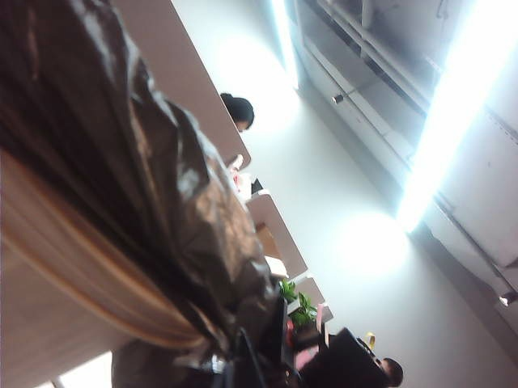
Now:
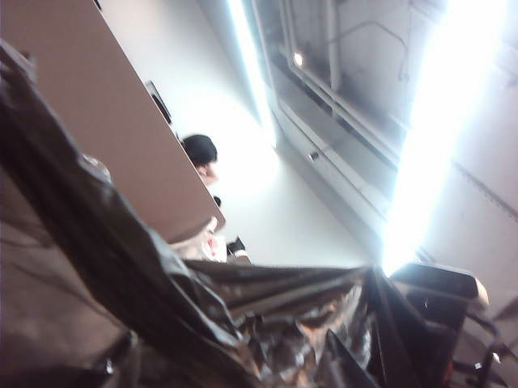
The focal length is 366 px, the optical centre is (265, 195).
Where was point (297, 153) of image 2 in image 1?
[320, 96]
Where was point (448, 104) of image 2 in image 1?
[489, 44]
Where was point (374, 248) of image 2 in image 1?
[393, 196]
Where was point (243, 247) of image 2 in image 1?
[262, 188]
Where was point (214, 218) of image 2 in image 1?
[240, 156]
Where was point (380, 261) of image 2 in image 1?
[399, 209]
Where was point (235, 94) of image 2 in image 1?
[257, 29]
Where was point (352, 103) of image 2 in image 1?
[383, 42]
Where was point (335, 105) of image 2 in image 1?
[364, 44]
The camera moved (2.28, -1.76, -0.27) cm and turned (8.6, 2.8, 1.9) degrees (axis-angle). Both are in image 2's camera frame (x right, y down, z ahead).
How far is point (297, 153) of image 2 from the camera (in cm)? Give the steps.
In image 1: (320, 96)
Lens distortion: small
Corrected for the turn = (320, 96) rotated by (-8.6, -2.8, -1.9) degrees = (298, 152)
Parallax in x = 298 - 297 = 1 px, too small to triangulate
Depth ≈ 636.4 cm
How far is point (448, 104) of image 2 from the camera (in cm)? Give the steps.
In image 1: (489, 44)
Lens distortion: small
Corrected for the turn = (489, 44) rotated by (-8.6, -2.8, -1.9) degrees = (451, 102)
Parallax in x = 451 - 448 = 3 px, too small to triangulate
Depth ≈ 238.1 cm
